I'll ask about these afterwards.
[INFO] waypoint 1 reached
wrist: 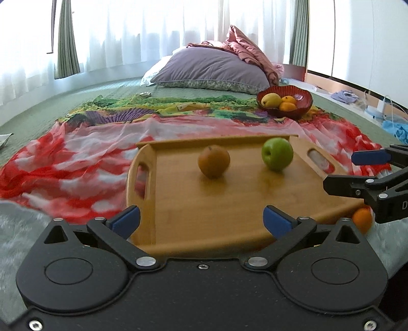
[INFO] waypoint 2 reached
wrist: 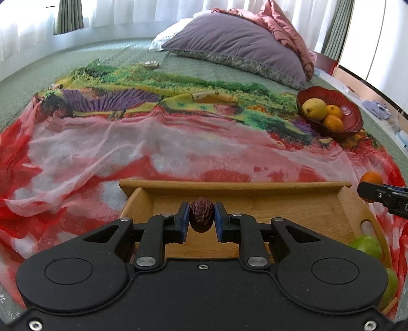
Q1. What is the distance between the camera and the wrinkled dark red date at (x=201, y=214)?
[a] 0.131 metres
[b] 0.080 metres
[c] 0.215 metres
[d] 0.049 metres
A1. [a] 0.131 metres

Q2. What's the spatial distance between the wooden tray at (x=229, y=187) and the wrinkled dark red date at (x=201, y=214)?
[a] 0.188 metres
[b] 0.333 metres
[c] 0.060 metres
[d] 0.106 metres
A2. [d] 0.106 metres

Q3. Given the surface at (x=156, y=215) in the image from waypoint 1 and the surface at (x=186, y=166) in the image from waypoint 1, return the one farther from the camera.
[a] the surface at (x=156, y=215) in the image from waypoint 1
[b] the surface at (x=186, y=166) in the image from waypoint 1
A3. [b] the surface at (x=186, y=166) in the image from waypoint 1

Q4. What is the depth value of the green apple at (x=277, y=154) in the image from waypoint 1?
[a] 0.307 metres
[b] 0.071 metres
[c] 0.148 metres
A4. [a] 0.307 metres

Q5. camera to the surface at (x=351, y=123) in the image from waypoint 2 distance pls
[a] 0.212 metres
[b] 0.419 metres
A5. [b] 0.419 metres

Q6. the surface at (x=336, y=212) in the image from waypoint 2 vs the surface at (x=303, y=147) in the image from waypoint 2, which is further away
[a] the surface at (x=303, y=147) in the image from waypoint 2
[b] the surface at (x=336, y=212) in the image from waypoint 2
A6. [a] the surface at (x=303, y=147) in the image from waypoint 2

